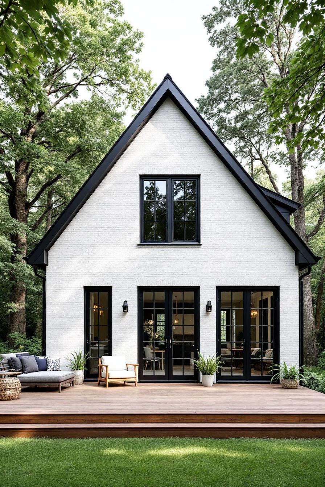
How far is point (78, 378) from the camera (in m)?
9.133
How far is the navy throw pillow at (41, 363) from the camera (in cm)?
890.6
